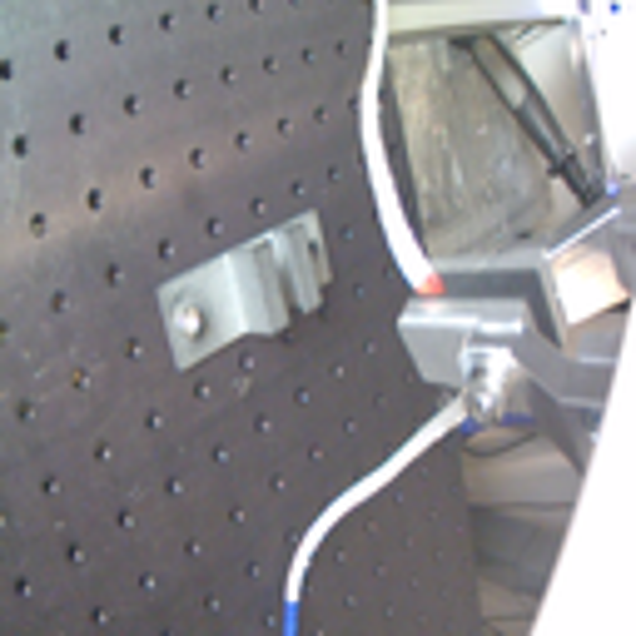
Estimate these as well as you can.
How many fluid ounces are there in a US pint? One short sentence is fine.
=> A US pint holds 16 US fluid ounces.
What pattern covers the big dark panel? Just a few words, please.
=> Rows of small round holes
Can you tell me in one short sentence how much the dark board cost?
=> I can't tell its price from a photo.
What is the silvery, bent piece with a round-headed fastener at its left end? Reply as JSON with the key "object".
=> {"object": "metal bracket"}
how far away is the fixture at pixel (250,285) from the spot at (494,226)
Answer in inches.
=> 18.1
